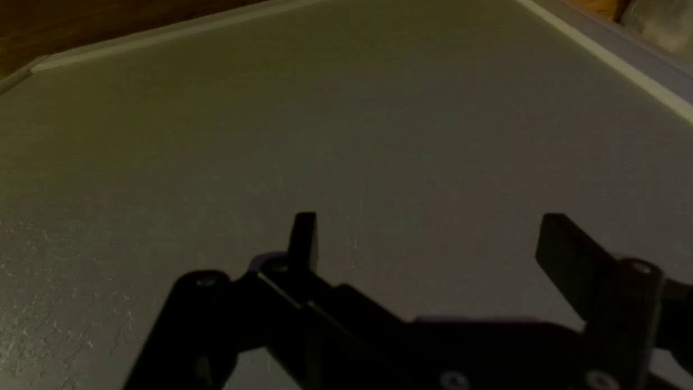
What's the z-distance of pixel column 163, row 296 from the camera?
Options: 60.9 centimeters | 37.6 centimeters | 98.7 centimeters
37.6 centimeters
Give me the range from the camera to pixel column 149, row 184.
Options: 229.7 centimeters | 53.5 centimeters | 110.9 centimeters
53.5 centimeters
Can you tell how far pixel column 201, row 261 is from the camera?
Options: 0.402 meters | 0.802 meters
0.402 meters
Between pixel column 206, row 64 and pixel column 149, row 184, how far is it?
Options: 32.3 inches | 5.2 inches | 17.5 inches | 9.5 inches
17.5 inches
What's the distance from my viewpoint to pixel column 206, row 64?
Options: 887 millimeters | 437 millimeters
887 millimeters
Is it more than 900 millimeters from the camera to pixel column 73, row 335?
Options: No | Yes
No
